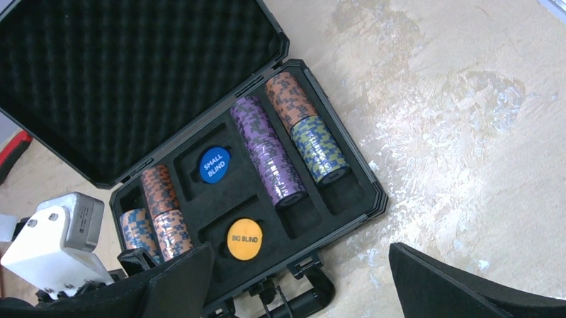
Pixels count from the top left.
Prompt: How far apart are the jaw tips and the black case at (124, 71) in meters? Reply in plain English.
Response: The Euclidean distance from the gripper fingertips to the black case at (124, 71) is 0.362 m.

Prompt: How far must the jaws travel forward to reach the level of the yellow disc at (244, 235) in meters? Reply in plain English.
Response: The fingertips would come level with the yellow disc at (244, 235) after a forward move of 0.137 m.

Prompt: Horizontally speaking, is the yellow disc at (244, 235) right of the tool tip? (Y/N)
Response: N

